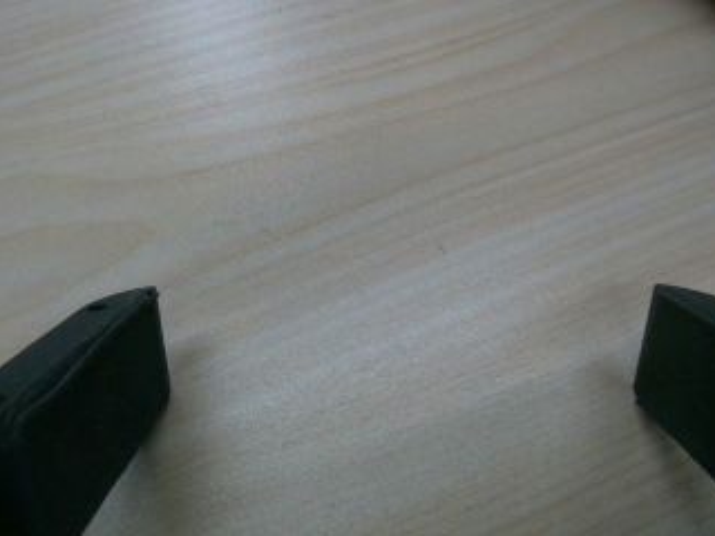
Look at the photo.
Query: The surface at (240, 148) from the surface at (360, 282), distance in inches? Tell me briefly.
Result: ~2.4 inches
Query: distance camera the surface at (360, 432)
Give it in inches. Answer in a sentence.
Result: The surface at (360, 432) sits about 4.5 inches away.
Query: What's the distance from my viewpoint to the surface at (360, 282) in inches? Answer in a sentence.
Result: Its depth is about 5.2 inches.
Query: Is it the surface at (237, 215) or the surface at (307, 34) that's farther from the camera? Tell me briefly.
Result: the surface at (307, 34)
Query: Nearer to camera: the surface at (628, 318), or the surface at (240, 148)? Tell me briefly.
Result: The surface at (628, 318), by the look of it.
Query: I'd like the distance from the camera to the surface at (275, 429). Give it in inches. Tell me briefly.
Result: 4.5 inches from the camera.
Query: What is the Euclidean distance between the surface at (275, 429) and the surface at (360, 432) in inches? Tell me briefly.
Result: Just about 0.8 inches.
